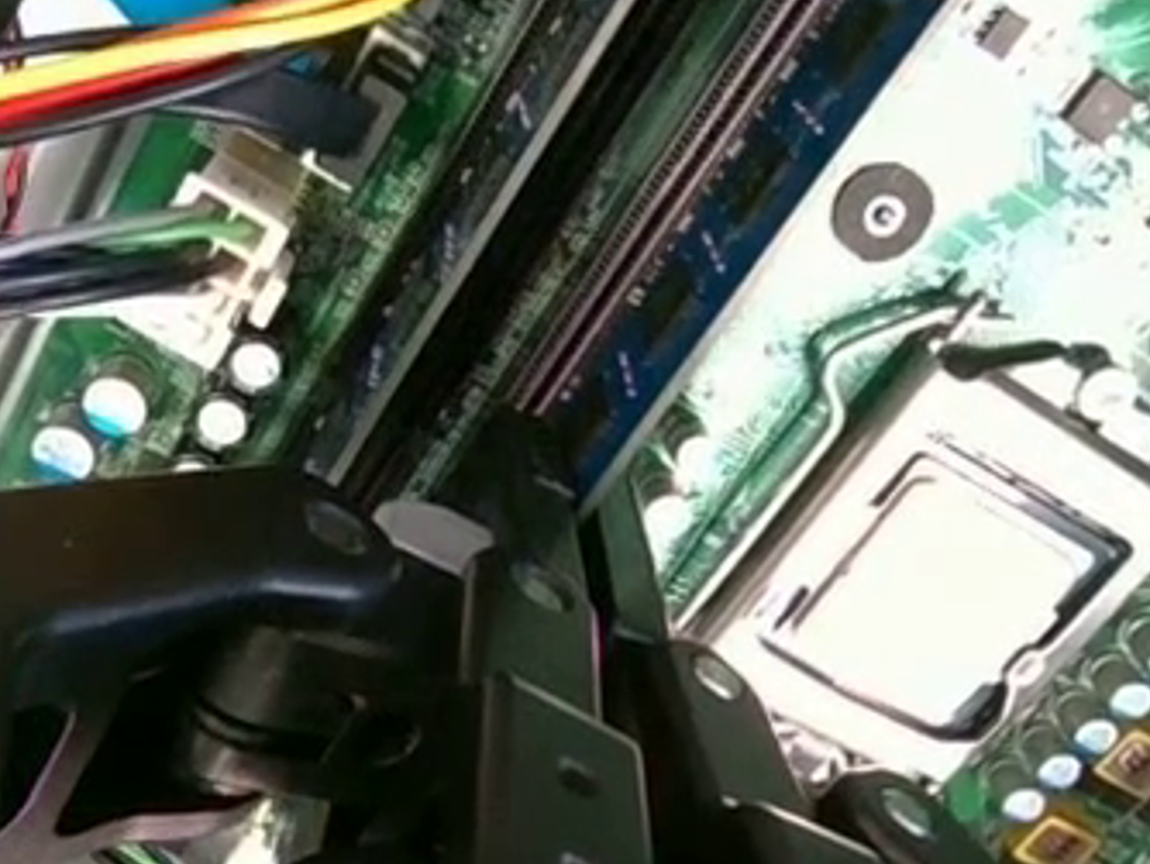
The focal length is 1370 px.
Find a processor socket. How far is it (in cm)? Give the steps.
Location: (972, 531)
Edge pixels: (803, 724), (1071, 418)
Span in pixels = sqrt((1071 - 803)^2 + (724 - 418)^2) = 407 px
Physical span ≈ 5.4 cm
Distance from the camera = focal length * physical span / span in pixels = 1370 * 5.4 / 407 = 18.2 cm
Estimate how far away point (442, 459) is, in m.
0.172
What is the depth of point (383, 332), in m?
0.155
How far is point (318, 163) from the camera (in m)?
0.151
